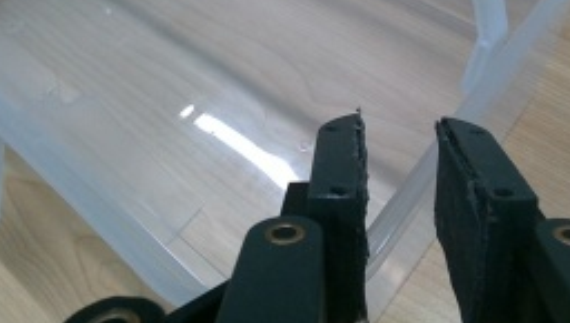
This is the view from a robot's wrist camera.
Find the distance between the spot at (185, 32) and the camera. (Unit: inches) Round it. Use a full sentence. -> In this image, the depth of the spot at (185, 32) is roughly 11in.
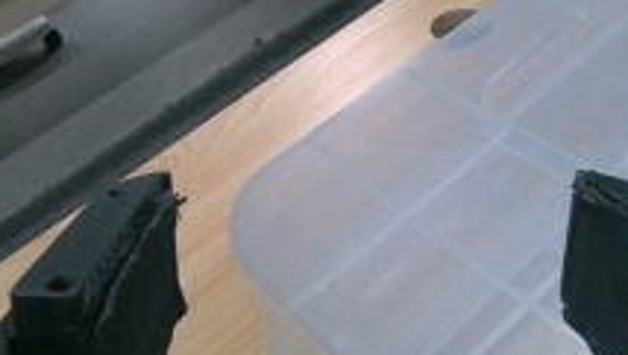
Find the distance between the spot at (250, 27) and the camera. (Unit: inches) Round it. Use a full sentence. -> In this image, the depth of the spot at (250, 27) is roughly 67in.
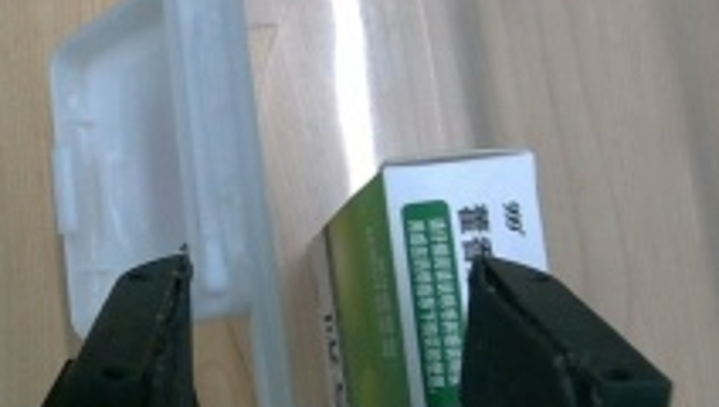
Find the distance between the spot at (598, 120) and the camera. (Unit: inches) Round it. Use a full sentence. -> In this image, the depth of the spot at (598, 120) is roughly 10in.
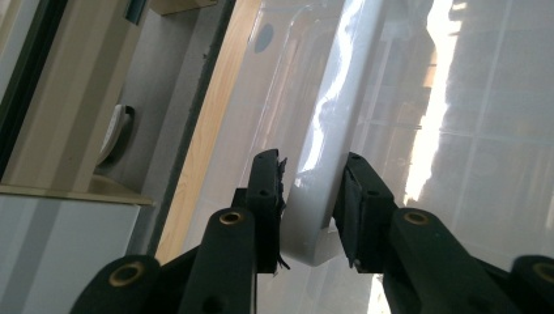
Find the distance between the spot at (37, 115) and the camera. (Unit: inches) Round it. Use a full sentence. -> In this image, the depth of the spot at (37, 115) is roughly 41in.
